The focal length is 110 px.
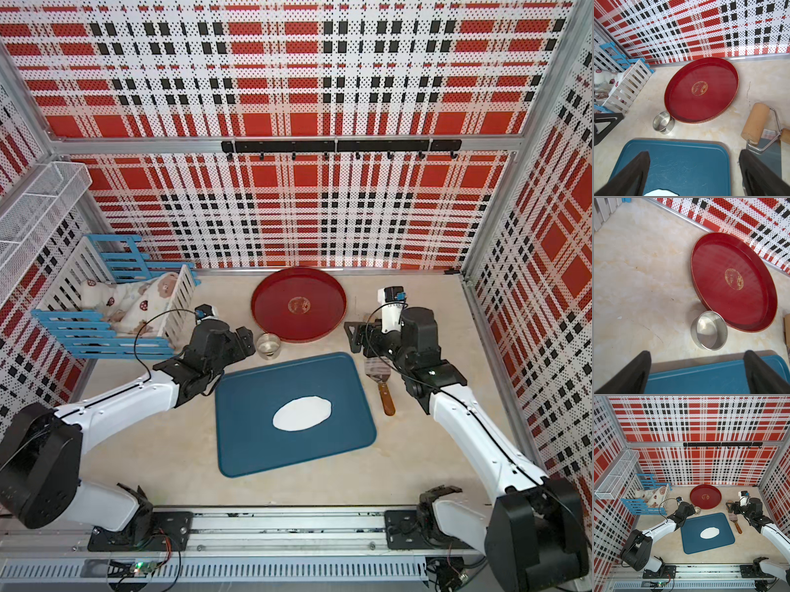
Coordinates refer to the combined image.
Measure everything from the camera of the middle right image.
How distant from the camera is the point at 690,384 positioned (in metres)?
0.19

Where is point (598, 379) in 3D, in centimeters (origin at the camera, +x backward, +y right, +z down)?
(-16.1, -13.2, 11.0)

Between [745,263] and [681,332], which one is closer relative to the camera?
[681,332]

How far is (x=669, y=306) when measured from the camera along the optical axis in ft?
0.77

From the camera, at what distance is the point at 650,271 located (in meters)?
0.25

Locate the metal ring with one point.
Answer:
(708, 330)

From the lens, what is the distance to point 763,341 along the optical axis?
0.962 ft

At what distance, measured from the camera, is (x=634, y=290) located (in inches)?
8.74

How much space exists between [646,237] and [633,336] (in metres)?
0.22

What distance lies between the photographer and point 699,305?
0.859ft

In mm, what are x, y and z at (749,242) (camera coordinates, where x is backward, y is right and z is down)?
(-455, 243, -211)

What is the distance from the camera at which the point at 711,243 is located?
13.86 inches

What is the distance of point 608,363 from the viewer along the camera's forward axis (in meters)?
0.17

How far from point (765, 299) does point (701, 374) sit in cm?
30.2

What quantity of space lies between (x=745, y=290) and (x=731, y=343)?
0.537 feet

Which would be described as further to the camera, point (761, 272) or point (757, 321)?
point (761, 272)

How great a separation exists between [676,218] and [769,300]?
1.280ft

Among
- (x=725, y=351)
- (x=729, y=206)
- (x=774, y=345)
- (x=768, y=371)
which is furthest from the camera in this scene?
(x=729, y=206)
